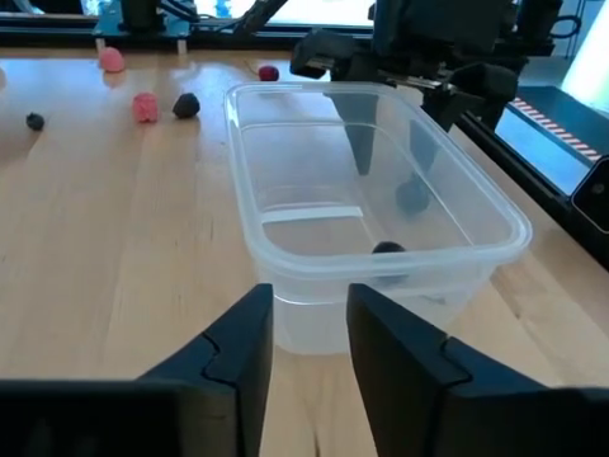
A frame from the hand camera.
1. How far is the surface at (499, 367) away from the surface at (133, 263) in mm? Just the number.
242
2. Which is at a greater distance from the camera, the surface at (98, 243) or the surface at (543, 111)?
surface at (543, 111)
3. Please report the distance between the lens and the surface at (594, 136). (in mm) Just the number.
2108
4. Give the 3D distance separating the surface at (118, 42) and the surface at (594, 136). (in mm) Just the number.
2297
5. Along the viewing direction, how far away is the surface at (133, 263) in mm? Just the number.
262
6. Looking from the camera, how much further away is the surface at (333, 338) than the surface at (499, 367) in mm? Just the number.
148
7. Give me the depth of the surface at (118, 42). (in mm) Just the number.
544
